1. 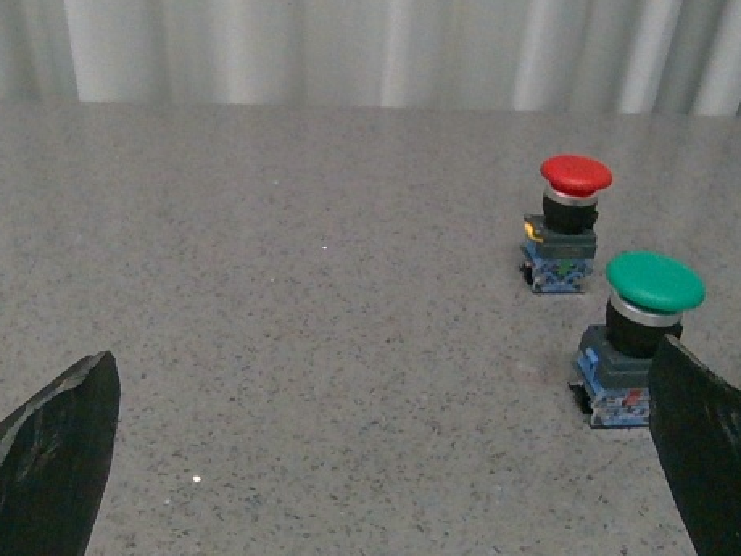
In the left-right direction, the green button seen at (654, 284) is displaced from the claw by 5.1 inches right.
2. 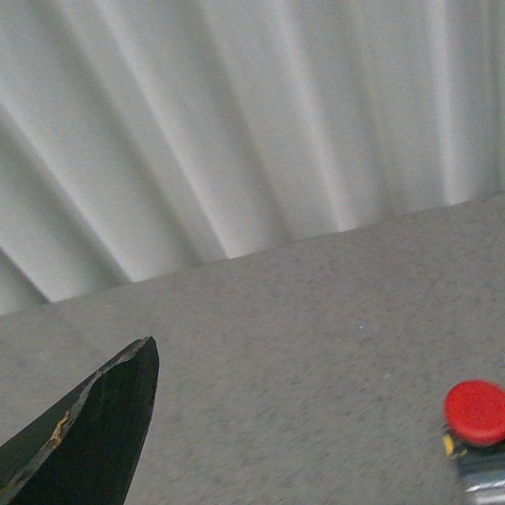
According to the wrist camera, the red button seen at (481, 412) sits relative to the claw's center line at 5.1 inches down.
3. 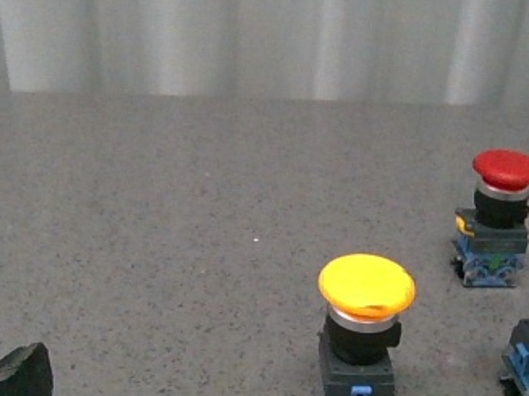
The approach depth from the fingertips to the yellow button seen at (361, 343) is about 4.7 inches.
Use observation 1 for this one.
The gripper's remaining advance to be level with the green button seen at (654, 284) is 5.4 inches.
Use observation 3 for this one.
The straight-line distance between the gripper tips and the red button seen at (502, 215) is 11.5 inches.
